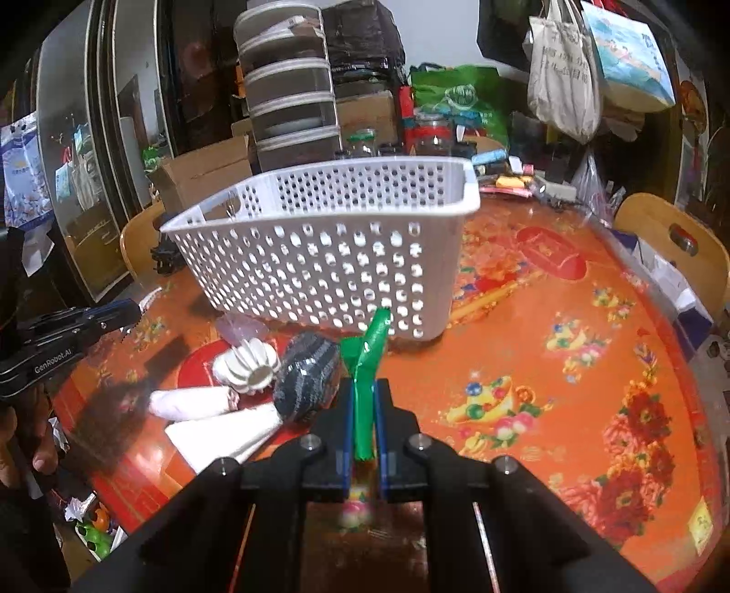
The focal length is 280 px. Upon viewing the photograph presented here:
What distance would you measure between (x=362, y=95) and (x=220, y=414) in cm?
109.0

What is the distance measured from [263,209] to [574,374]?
1.435 feet

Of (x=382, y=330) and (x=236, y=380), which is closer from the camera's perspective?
(x=382, y=330)

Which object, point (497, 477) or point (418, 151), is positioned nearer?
point (497, 477)

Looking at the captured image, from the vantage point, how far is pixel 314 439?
0.07 meters

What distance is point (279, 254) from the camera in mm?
197

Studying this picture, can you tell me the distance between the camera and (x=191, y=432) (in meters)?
0.16

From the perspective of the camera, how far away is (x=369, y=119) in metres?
0.87

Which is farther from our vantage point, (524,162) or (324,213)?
(524,162)

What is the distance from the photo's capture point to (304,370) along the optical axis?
0.587ft

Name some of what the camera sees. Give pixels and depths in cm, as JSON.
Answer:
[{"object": "ribbed cream ball", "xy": [248, 362], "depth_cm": 19.4}, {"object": "basket", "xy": [329, 269], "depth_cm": 19.5}, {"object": "table", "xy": [547, 365], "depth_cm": 19.9}, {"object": "dark knit roll", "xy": [305, 378], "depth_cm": 17.5}]

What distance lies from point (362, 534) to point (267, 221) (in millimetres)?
211

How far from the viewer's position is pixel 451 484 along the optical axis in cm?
5.5

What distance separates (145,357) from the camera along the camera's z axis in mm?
266

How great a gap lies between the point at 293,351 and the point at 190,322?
0.669 feet

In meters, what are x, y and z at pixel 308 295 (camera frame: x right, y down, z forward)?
(-0.043, -0.015, 0.222)

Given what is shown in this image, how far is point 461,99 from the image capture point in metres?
0.79

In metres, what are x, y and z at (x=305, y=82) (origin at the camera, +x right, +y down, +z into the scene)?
(-0.138, -0.562, 0.499)
